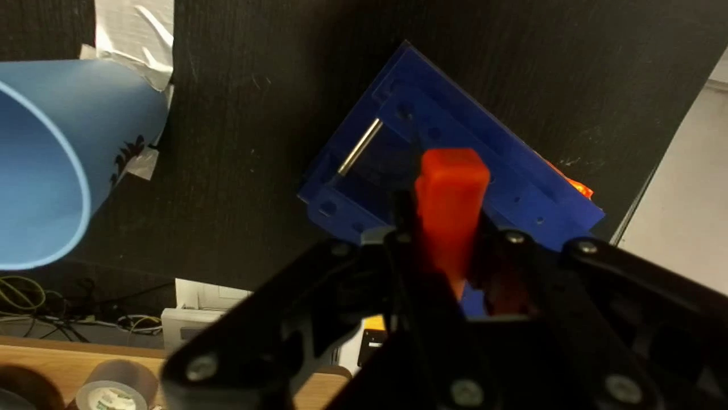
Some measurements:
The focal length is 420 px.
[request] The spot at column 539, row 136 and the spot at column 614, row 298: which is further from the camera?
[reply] spot at column 539, row 136
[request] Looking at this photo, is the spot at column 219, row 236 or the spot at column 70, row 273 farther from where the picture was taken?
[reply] spot at column 70, row 273
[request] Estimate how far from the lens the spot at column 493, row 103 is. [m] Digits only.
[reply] 0.289
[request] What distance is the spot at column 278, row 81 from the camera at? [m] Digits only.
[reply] 0.278
